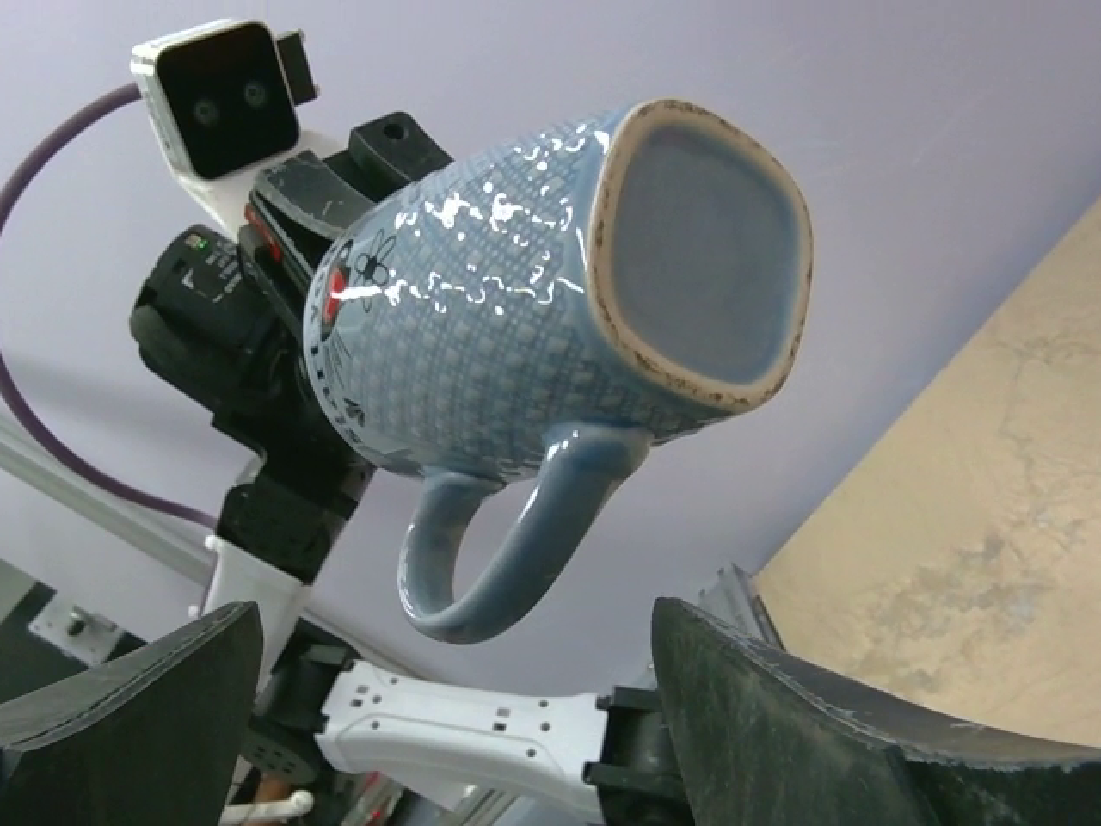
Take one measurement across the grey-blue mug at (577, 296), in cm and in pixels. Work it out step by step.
Physical span ≈ 8.9 cm
Edge pixels: (384, 468), (753, 142)
Apparent span = √((753 − 384)² + (468 − 142)²) = 492 px
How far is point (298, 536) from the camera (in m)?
0.371
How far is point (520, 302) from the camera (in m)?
0.107
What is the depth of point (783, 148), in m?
0.603
